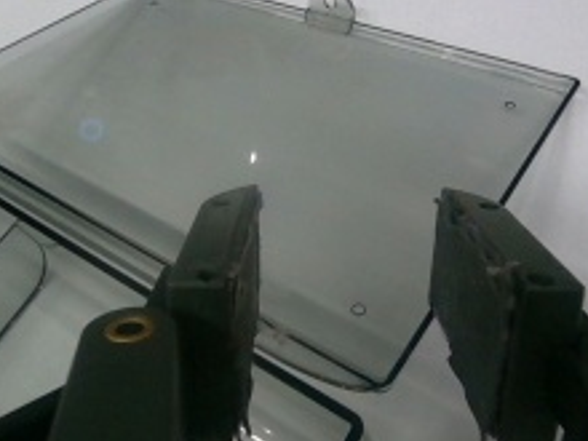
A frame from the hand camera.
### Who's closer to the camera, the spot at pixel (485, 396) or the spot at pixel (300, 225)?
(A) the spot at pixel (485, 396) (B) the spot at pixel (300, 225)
A

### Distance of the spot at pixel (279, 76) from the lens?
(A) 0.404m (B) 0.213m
B

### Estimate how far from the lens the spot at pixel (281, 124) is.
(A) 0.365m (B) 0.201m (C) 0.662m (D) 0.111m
B

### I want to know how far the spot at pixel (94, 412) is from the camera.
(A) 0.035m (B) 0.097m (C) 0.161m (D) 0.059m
D

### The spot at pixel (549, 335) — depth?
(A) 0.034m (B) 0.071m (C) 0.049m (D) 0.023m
B

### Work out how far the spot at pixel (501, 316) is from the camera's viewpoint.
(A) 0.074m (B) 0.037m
A

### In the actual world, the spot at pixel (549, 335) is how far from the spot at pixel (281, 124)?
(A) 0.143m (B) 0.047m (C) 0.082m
A

